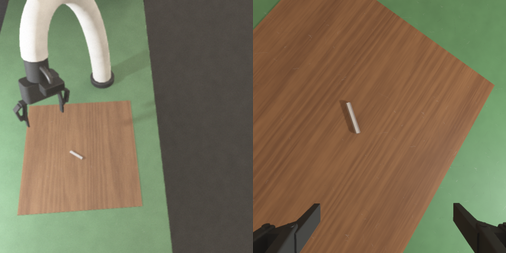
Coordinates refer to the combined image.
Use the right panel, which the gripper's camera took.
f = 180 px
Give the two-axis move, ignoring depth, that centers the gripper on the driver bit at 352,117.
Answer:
5.0cm to the left and 7.9cm up.
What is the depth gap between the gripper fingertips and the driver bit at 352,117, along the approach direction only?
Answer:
About 12.2cm.
